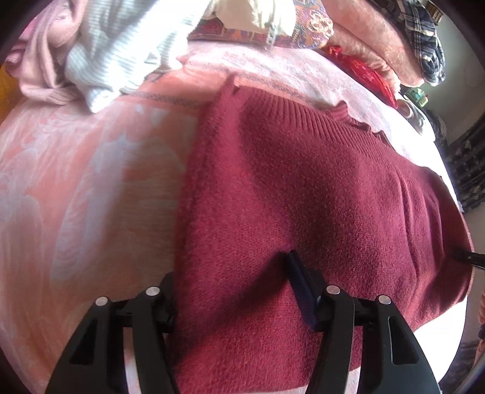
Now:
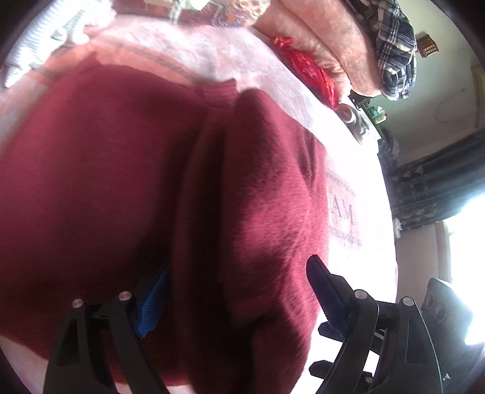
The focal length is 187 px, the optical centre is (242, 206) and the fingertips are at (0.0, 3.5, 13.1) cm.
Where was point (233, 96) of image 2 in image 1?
[348, 116]
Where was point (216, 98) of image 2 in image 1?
[342, 120]
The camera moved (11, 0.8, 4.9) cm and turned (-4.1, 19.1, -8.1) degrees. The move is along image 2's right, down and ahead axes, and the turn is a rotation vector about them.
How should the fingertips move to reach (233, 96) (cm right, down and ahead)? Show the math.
Match in image 1: (348, 116)
Lens distortion: too large to triangulate
Depth by eye: about 21.2 cm
Right of the camera: about -1.2 cm
Down from the camera: about -14.3 cm
From the fingertips = (right, down, depth) - fingertips = (-1.2, -14.3, 21.2) - (0.0, 3.5, 13.1) = (-1.2, -17.8, 8.1) cm
Would the fingertips close on that exact spot? no
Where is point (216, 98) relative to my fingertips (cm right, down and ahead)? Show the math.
Match in image 1: (342, 120)
Lens distortion: too large to triangulate
Depth by eye: about 19.6 cm
Right of the camera: about -3.1 cm
Down from the camera: about -12.9 cm
From the fingertips = (right, down, depth) - fingertips = (-3.1, -12.9, 19.6) - (0.0, 3.5, 13.1) = (-3.1, -16.4, 6.5) cm
Would the fingertips close on that exact spot? no
